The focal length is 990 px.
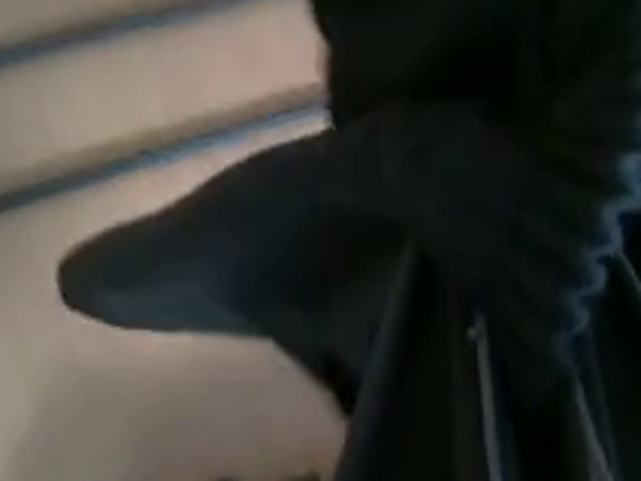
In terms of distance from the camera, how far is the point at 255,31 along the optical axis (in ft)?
4.133

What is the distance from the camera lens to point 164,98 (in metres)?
1.229

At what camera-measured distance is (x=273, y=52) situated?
4.137ft

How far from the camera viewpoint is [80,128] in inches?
47.52

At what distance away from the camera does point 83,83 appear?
1215 mm

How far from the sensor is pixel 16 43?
1.206m

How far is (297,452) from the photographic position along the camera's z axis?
1.190 metres

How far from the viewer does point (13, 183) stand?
1184 mm

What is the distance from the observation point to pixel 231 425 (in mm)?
1183
